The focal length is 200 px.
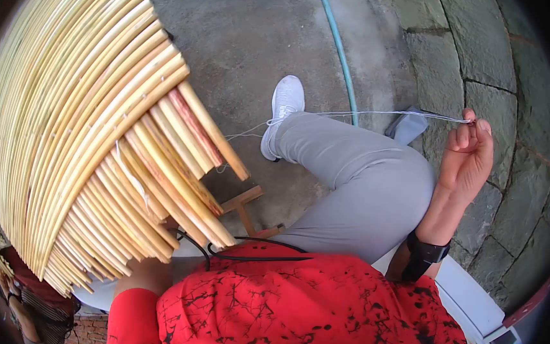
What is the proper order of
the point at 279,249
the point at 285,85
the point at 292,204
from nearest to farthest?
the point at 279,249, the point at 285,85, the point at 292,204

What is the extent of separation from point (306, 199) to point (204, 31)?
0.679 m

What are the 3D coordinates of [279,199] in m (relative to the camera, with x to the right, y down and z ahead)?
(0.016, 0.100, 0.709)

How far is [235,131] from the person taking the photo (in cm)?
58.8

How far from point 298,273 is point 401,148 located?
0.724 feet

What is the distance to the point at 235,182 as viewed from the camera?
0.628 meters

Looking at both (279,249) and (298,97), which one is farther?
(298,97)

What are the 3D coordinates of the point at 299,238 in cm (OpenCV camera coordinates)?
(4.5, 11.9, 34.1)

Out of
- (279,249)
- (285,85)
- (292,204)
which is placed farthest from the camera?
(292,204)

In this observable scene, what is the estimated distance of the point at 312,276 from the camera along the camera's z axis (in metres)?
0.182

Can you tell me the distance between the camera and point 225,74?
50.7 centimetres

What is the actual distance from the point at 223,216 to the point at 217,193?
99 mm

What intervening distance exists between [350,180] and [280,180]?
1.260 ft

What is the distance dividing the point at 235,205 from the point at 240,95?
353mm

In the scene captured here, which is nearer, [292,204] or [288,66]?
[288,66]

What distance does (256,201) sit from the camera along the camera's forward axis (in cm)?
68.6

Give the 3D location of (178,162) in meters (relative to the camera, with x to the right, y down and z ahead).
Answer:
(-0.066, -0.007, 0.124)

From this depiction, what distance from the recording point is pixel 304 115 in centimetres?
43.1

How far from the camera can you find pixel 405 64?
0.558m

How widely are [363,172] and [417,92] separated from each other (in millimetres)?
646

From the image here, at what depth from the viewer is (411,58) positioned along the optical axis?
0.534 m

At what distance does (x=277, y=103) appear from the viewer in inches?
21.18
